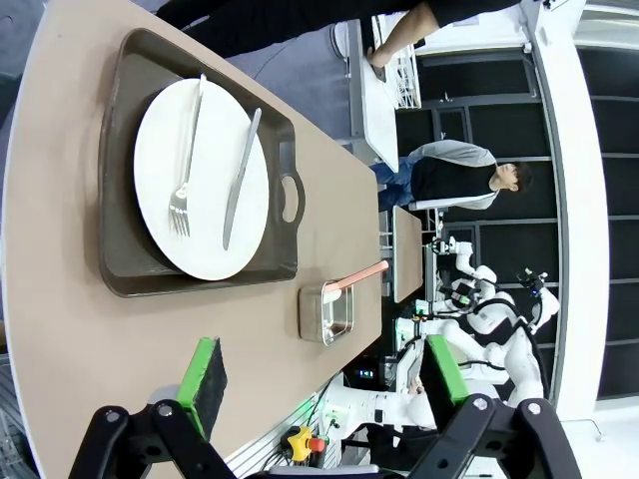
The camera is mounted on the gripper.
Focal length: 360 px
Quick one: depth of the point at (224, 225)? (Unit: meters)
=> 0.479 meters
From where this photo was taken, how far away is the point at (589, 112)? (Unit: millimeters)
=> 3217 millimeters
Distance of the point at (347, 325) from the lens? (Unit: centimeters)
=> 81.4 centimeters
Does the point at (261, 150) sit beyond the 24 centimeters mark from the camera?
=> yes
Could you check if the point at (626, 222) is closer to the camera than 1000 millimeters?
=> no
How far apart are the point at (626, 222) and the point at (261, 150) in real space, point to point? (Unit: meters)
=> 4.385 meters
